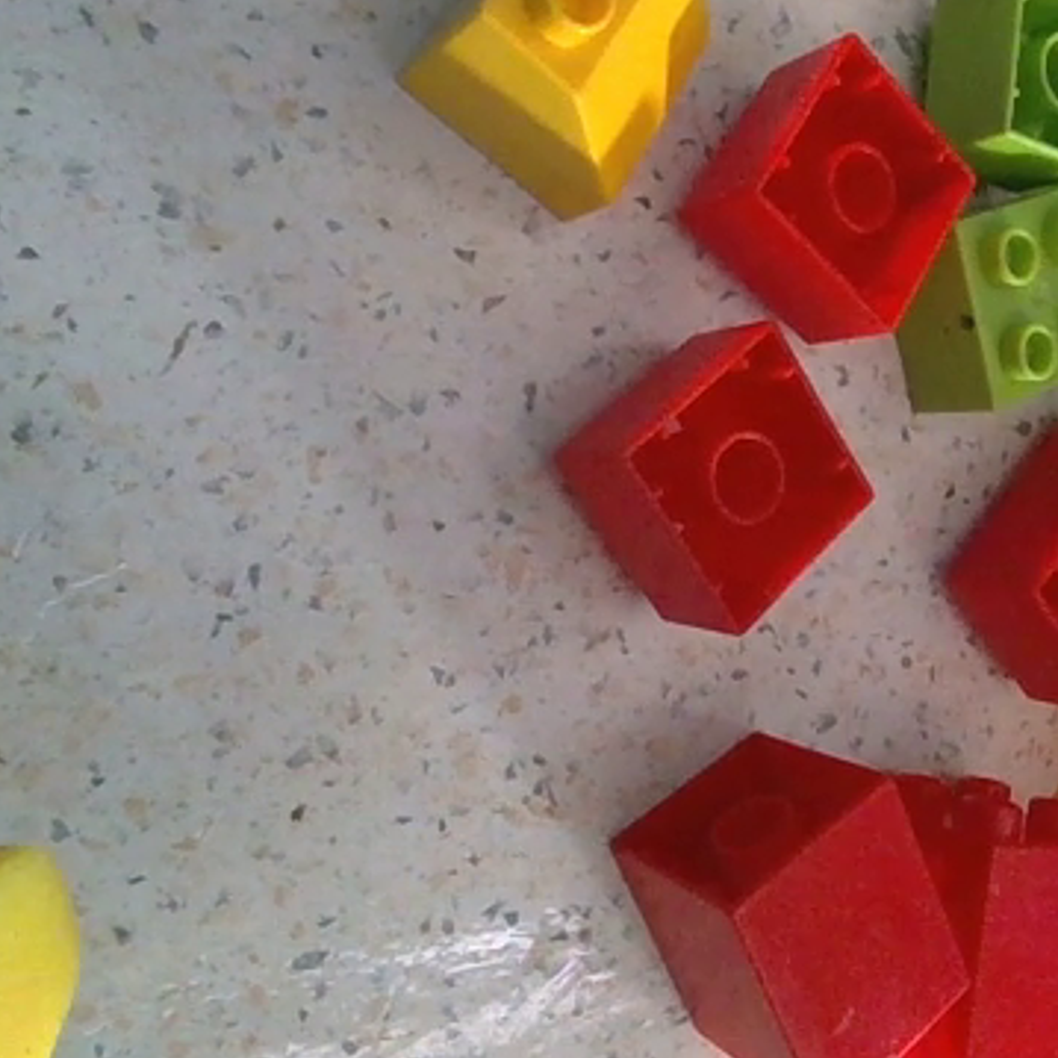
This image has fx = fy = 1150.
Before the grasp: does the red lego located at 829,198 fit within a 0.58 inches grip aperture?

nope

What's the distance from my viewpoint to the red lego located at 829,198?

6.5 inches

Could you estimate how far the yellow-orange lego located at 558,63 is from the camera?

5.4 inches

